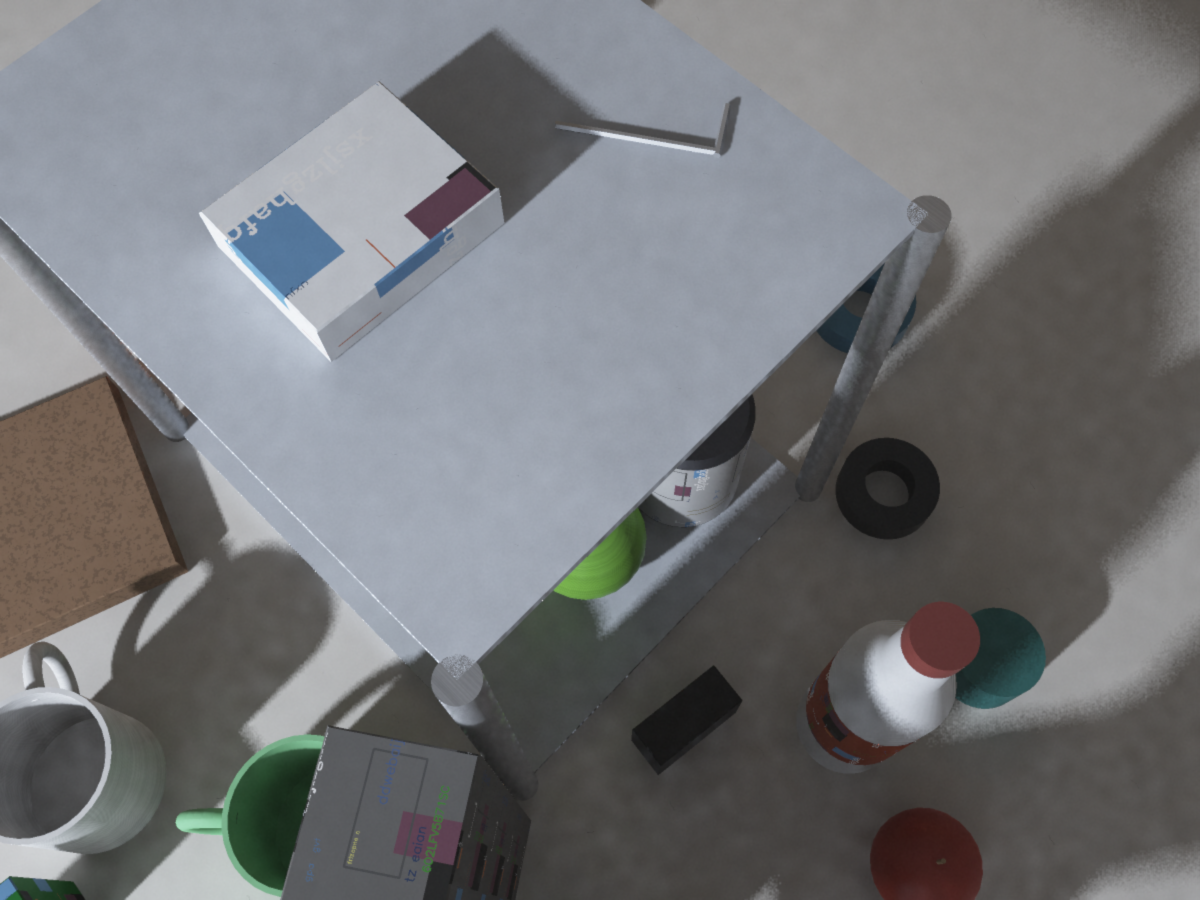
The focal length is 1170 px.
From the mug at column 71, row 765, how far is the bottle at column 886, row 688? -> The estimated distance from the bottle at column 886, row 688 to the mug at column 71, row 765 is 486 mm.
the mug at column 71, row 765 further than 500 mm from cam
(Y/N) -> Y.
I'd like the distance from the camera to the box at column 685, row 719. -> The image puts the box at column 685, row 719 at a depth of 672 mm.
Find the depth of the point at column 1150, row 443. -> The point at column 1150, row 443 has a depth from the camera of 781 mm.
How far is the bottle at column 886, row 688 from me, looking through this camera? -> The bottle at column 886, row 688 sits 550 mm from the camera.
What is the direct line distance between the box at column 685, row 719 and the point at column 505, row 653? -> The vector from the box at column 685, row 719 to the point at column 505, row 653 has a length of 124 mm.
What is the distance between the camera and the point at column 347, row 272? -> In camera coordinates, the point at column 347, row 272 has a depth of 437 mm.
